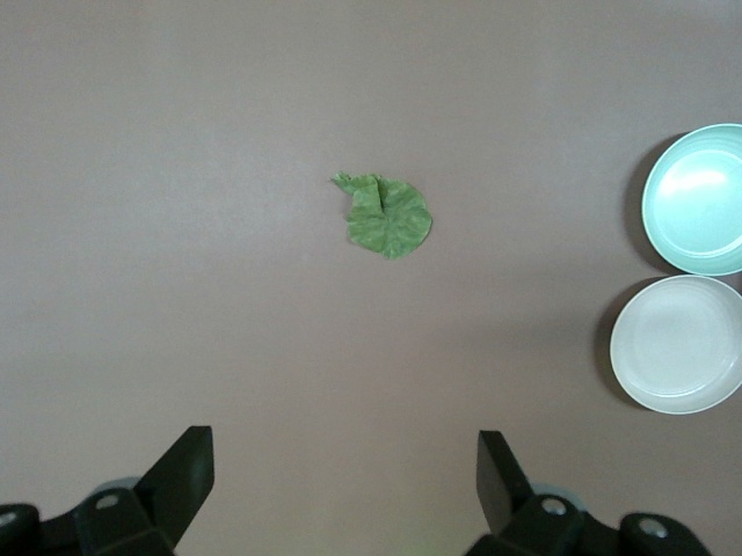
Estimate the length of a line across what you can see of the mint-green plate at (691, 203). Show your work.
Actual span ≈ 18.4 cm
Opposite edges: (692, 132), (692, 272)
Apparent span = 272 - 132 = 140 px
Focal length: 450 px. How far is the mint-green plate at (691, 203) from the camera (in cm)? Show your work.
Distance = focal length × actual span / apparent span = 450 × 18.4 / 140 = 59.1 cm
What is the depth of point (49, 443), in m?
0.690
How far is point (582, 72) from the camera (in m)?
0.596
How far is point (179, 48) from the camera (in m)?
0.608
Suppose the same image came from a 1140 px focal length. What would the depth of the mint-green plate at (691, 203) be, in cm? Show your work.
Distance = focal length × actual span / apparent span = 1140 × 18.4 / 140 = 149.8 cm
